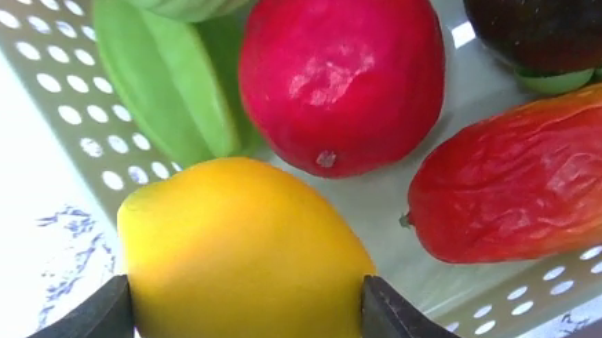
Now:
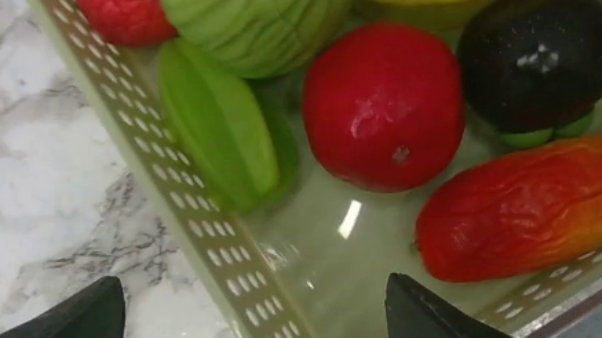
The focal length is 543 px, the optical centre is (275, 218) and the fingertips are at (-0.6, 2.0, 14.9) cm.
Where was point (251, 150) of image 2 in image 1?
[200, 111]
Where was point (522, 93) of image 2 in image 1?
[545, 24]
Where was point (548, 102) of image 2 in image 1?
[586, 34]
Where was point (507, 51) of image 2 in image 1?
out of view
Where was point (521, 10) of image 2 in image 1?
out of view
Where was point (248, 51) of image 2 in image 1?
out of view
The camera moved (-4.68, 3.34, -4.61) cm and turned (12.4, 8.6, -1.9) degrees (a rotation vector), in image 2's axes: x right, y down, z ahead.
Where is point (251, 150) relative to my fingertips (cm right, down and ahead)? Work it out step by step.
In image 1: (200, 111)
Lens distortion: small
With the camera's turn undone = (200, 111) rotated by (-12.4, -8.6, 1.9) degrees = (118, 225)
Shift in x = 118 - 251 = -133 px
Pixels from centre = 118 - 275 = -157 px
Depth = (focal length * move right - pixels from centre * move ahead) / shift = (543 * (-4.68) - (-157) * (-4.61)) / (-133) = (-2541.24 - 723.77) / (-133) = -3265.01 / (-133) = 24.5 cm
Right of the camera = (x - centre x) * depth / focal length = (251 - 275) * 24.5 / 543 = -1.1 cm
Down from the camera = (y - centre y) * depth / focal length = (150 - 218) * 24.5 / 543 = -3.1 cm
Offset = (right, down, depth) - fingertips = (-1.1, -3.1, 24.5) - (-0.6, 2.0, 14.9) = (-0.5, -5.1, 9.6) cm
Would closing now pinch that exact spot? no
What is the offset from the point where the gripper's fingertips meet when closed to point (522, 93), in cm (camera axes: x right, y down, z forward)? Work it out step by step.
In image 1: (545, 24)
Lens distortion: small
With the camera's turn undone = (545, 24) rotated by (-12.4, -8.6, 1.9) degrees = (443, 163)
Shift in x = 443 - 522 = -79 px
Pixels from centre = 443 - 275 = 168 px
Depth = (focal length * move right - pixels from centre * move ahead) / shift = (543 * (-4.68) - 168 * (-4.61)) / (-79) = (-2541.24 - (-774.48)) / (-79) = -1766.76 / (-79) = 22.4 cm
Right of the camera = (x - centre x) * depth / focal length = (522 - 275) * 22.4 / 543 = 10.2 cm
Down from the camera = (y - centre y) * depth / focal length = (93 - 218) * 22.4 / 543 = -5.2 cm
Offset = (right, down, depth) - fingertips = (10.2, -5.2, 22.4) - (-0.6, 2.0, 14.9) = (10.8, -7.2, 7.5) cm
Would closing now pinch that exact spot? no
